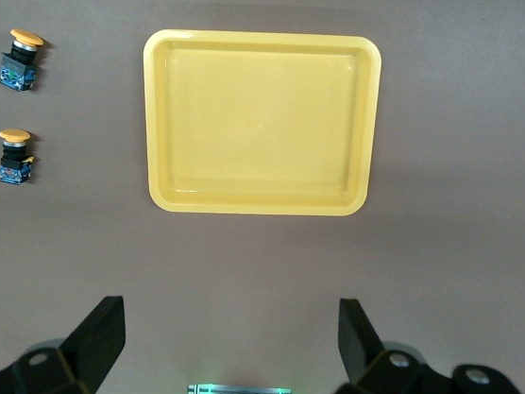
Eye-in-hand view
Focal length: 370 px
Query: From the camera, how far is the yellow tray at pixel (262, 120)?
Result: 0.56 m
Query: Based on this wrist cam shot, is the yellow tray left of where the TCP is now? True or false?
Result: false
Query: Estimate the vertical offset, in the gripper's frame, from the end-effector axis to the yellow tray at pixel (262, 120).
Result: up: 0.10 m
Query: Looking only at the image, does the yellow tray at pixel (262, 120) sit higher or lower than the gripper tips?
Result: higher
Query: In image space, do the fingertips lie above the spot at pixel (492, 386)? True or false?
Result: true
